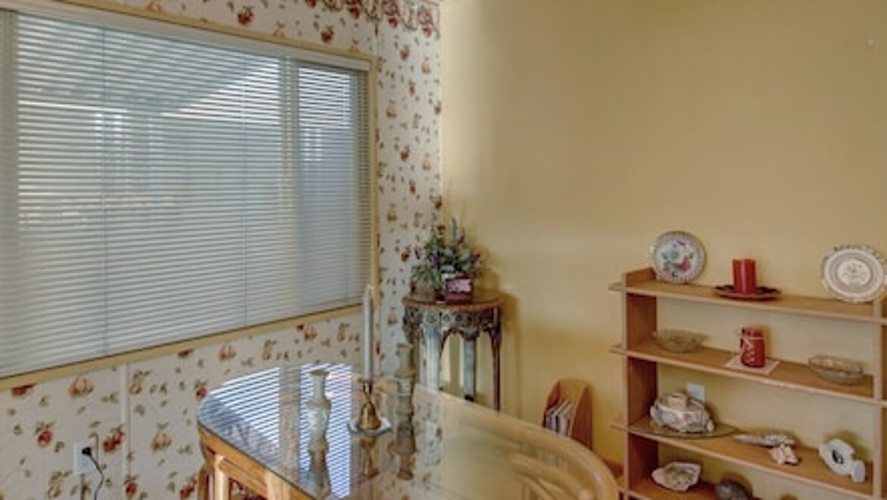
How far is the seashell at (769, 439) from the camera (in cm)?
235.4
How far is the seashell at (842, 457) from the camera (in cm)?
214.6
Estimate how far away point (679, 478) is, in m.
2.545
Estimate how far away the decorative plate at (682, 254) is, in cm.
264.6
